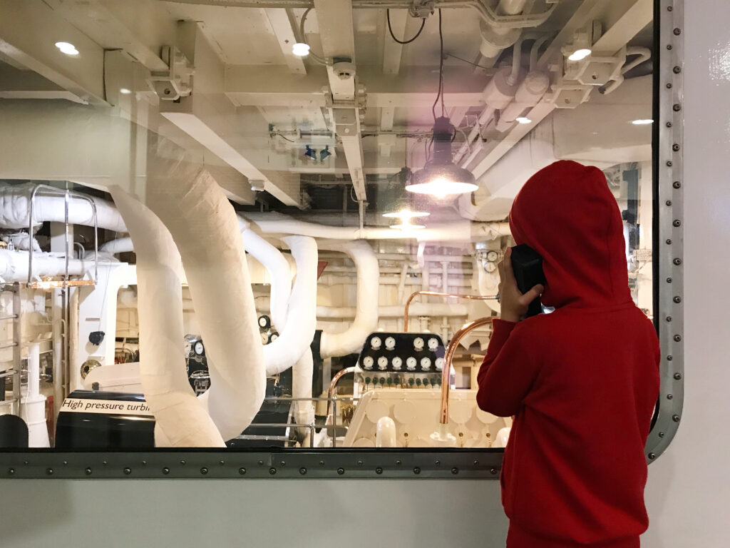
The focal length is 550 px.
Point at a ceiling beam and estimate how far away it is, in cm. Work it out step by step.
Position in the image: (225, 119)
Edges: (179, 23), (300, 207)
Size in the image = √((300 − 179)² + (207 − 23)²) = 220 px
True size ≈ 172.5 cm
Distance = focal length × true size / size in the image = 550 × 172.5 / 220 = 431.2 cm
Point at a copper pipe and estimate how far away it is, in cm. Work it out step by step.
Position in the image: (448, 364)
Edges: (438, 421), (476, 320)
Size in the image = √((476 − 438)² + (421 − 320)²) = 108 px
True size ≈ 82.6 cm
Distance = focal length × true size / size in the image = 550 × 82.6 / 108 = 420.6 cm
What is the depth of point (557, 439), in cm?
280.4
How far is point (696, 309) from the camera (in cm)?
346.2
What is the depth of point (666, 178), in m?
3.478
